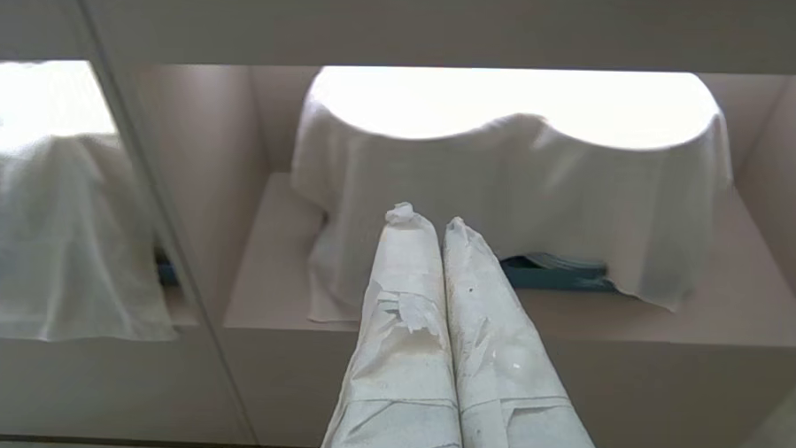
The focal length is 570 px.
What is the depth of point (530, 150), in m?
0.68
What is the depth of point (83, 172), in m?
0.72
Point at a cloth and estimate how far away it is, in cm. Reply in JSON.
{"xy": [574, 158], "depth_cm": 66.6}
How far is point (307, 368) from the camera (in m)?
0.86
